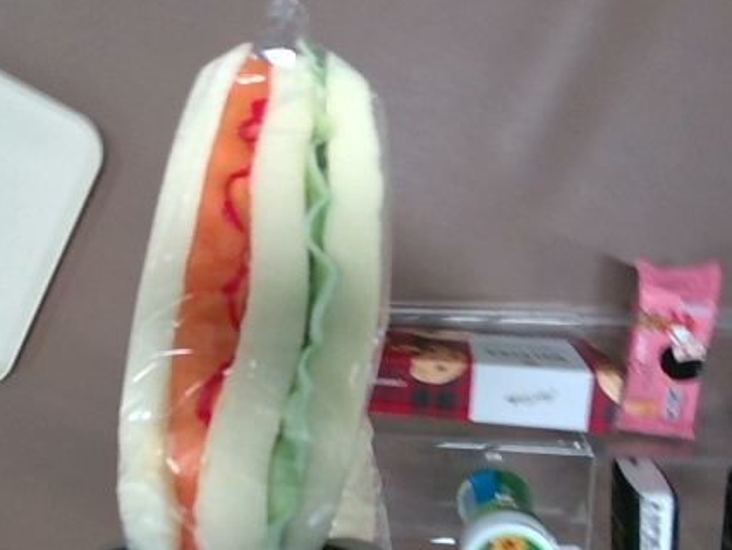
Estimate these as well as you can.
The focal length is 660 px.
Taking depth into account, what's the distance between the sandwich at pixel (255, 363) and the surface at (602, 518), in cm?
47.5 cm

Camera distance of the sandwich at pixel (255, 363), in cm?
12.0 cm

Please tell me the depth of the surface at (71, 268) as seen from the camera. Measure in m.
0.563 m

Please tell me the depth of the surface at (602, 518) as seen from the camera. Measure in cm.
51.7 cm

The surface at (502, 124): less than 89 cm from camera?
yes

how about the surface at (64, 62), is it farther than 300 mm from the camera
yes

